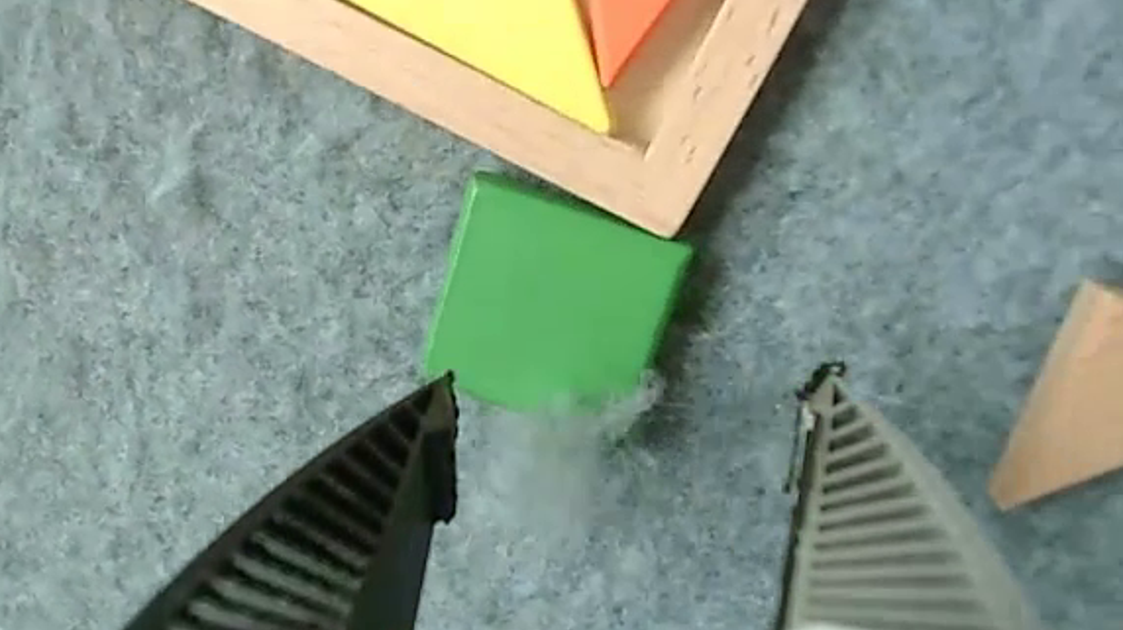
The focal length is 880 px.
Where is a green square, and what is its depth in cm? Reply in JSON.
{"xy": [556, 297], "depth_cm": 13.3}
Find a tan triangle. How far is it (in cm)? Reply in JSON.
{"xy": [1076, 403], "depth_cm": 12.0}
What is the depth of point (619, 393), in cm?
13.6
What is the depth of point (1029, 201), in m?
0.12
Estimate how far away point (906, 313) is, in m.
0.13
